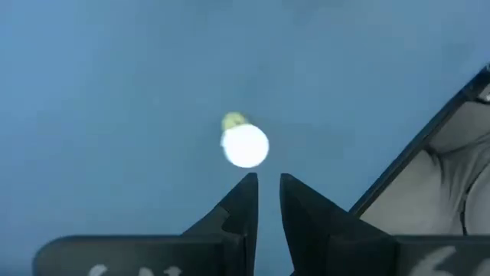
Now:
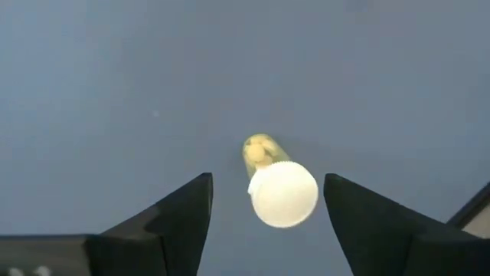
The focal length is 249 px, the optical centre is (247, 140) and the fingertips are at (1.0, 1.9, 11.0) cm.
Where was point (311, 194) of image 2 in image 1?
[263, 146]
